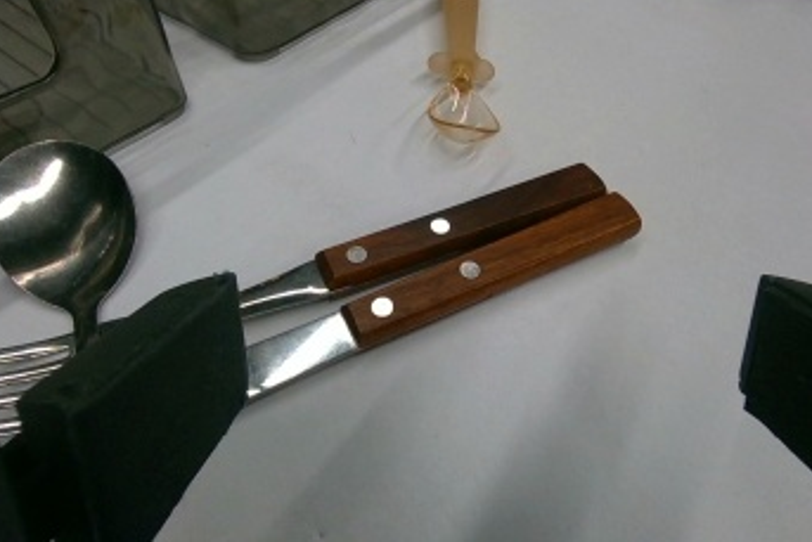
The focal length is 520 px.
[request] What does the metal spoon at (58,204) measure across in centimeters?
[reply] 4.6
